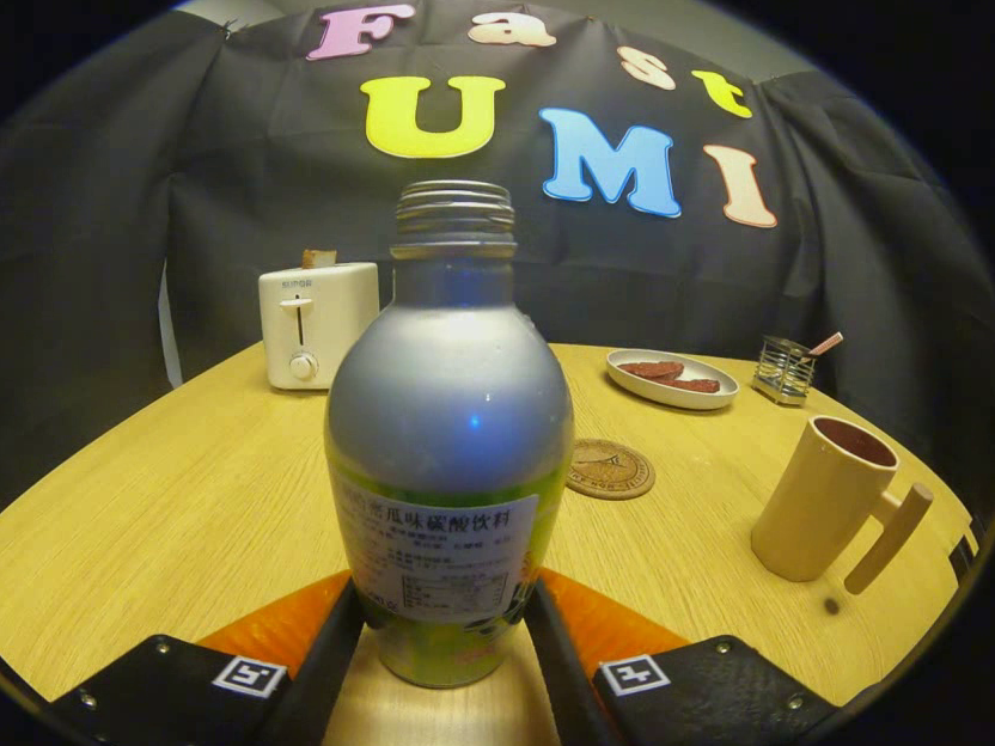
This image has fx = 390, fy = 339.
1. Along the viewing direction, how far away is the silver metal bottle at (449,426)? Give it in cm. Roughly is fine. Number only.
7
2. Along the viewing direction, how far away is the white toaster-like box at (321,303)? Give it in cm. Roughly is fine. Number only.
38
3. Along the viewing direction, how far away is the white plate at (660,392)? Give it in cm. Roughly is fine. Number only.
41
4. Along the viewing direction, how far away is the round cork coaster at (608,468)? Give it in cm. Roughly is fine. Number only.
28
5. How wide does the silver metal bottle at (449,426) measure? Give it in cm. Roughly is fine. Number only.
5
